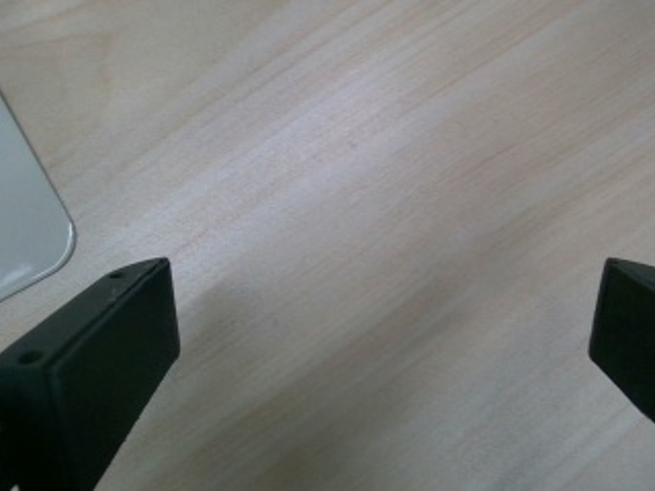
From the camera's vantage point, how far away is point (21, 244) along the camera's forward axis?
0.389 ft

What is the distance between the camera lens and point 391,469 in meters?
0.117

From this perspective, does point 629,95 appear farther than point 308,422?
Yes

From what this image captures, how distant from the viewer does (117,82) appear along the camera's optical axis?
12.5 cm

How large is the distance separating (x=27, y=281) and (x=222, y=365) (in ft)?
0.182

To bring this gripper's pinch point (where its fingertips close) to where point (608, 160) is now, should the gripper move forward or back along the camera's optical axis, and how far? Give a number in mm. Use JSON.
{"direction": "forward", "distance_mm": 21}

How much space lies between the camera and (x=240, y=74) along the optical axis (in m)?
0.128

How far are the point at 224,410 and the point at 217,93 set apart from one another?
0.087 metres

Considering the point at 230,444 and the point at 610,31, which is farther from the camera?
the point at 610,31

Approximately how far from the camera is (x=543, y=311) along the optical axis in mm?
125

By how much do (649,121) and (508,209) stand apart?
5.7 cm

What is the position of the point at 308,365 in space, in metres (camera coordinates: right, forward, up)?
(-0.005, 0.119, -0.032)

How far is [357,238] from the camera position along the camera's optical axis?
0.124m

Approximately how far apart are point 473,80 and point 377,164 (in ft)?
0.134

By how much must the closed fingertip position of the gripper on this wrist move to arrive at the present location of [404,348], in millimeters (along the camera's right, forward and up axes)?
(9, 8, -21)

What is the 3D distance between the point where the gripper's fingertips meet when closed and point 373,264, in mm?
10

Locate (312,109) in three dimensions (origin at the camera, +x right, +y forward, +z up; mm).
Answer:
(-4, 128, 39)

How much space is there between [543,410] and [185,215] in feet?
0.370

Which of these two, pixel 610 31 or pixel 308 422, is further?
pixel 610 31

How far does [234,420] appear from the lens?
0.379 ft

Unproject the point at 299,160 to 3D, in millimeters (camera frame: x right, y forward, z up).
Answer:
(-8, 126, 24)

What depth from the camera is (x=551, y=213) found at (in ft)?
0.426

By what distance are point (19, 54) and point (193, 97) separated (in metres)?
0.049

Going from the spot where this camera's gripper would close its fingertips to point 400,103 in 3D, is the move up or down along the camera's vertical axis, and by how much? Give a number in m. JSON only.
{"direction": "up", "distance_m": 0.050}

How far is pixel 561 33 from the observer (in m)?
0.139
